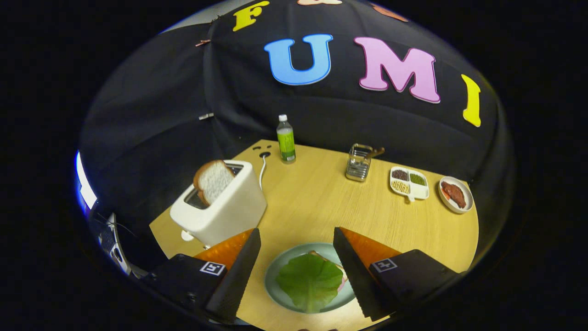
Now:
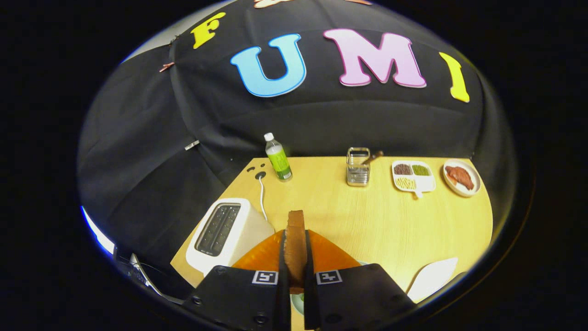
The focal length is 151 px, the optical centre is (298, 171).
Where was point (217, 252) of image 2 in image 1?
[207, 205]
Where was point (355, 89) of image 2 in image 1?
[371, 93]
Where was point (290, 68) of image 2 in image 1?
[316, 63]
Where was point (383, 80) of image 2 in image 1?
[399, 89]
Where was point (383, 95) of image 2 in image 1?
[397, 104]
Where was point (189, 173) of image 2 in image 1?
[196, 143]
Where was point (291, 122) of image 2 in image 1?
[306, 112]
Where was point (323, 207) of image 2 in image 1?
[317, 192]
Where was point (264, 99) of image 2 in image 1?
[285, 86]
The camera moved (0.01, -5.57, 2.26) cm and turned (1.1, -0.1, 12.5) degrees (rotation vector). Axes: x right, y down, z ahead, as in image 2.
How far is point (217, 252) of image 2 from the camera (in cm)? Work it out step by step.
Same point in image 1: (207, 205)
Lens distortion: too large to triangulate
Depth ≈ 20.3 cm
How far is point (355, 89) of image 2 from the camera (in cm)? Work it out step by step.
Same point in image 1: (371, 93)
Lens distortion: too large to triangulate
Depth ≈ 45.6 cm
